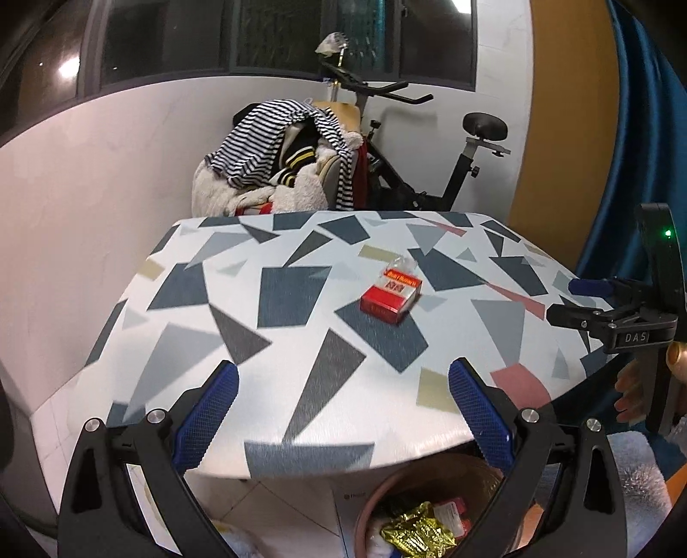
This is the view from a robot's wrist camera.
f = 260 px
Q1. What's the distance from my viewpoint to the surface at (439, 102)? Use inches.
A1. From where the picture was taken, the surface at (439, 102) is about 42.6 inches away.

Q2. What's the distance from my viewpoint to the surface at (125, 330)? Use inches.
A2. From where the picture was taken, the surface at (125, 330) is about 11.5 inches away.

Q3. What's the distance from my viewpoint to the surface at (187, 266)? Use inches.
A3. From where the picture was taken, the surface at (187, 266) is about 17.1 inches away.

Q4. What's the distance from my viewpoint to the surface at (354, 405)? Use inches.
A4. From where the picture was taken, the surface at (354, 405) is about 9.6 inches away.

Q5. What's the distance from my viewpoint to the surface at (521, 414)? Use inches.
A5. From where the picture was taken, the surface at (521, 414) is about 2.5 inches away.

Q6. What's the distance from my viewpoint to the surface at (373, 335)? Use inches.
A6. From where the picture was taken, the surface at (373, 335) is about 12.7 inches away.

